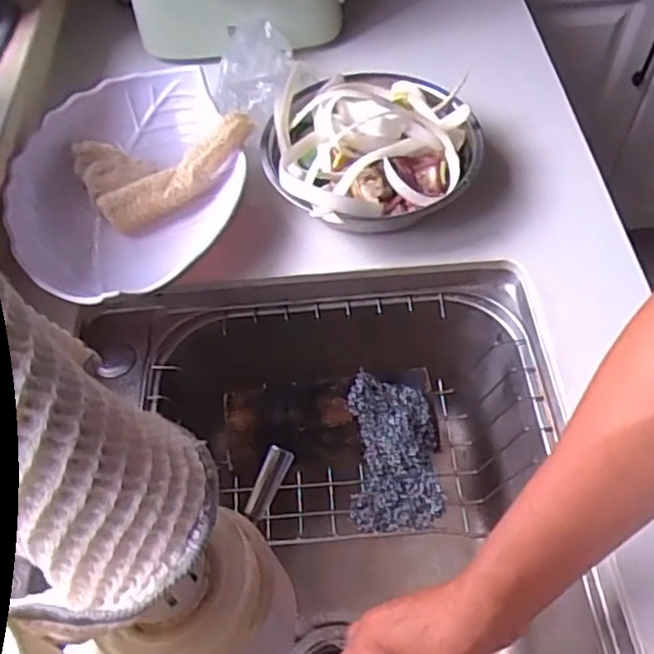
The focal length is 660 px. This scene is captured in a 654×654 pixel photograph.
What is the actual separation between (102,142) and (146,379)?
0.874 feet

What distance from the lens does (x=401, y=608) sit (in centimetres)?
42.9

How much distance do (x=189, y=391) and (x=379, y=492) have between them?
20.9 centimetres

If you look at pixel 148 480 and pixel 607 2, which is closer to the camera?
pixel 148 480

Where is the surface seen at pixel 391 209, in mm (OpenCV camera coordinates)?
(58, -105, 592)

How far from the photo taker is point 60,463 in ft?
0.505

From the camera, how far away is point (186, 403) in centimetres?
65.3

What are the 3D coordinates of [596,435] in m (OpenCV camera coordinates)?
(0.144, 0.058, 0.354)

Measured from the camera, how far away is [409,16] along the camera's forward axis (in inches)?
34.51

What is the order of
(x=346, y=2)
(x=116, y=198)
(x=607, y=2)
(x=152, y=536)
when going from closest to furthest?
(x=152, y=536)
(x=116, y=198)
(x=346, y=2)
(x=607, y=2)

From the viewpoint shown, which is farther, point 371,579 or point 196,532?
point 371,579

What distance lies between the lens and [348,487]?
23.98 inches

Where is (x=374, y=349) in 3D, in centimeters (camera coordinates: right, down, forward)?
(4.7, 2.2, 65.0)

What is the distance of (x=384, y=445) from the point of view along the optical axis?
1.953 ft

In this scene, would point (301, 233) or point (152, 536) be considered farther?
point (301, 233)

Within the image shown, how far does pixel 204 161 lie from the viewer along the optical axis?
62.9 centimetres

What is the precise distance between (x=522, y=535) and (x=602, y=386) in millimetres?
96

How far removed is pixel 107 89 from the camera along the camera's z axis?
70.3 cm

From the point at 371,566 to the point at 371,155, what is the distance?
40.3 cm

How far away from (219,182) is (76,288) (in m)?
0.177

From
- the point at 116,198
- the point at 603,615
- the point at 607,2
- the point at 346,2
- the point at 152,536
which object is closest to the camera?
the point at 152,536

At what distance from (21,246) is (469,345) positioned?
1.355 ft

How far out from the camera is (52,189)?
0.630m
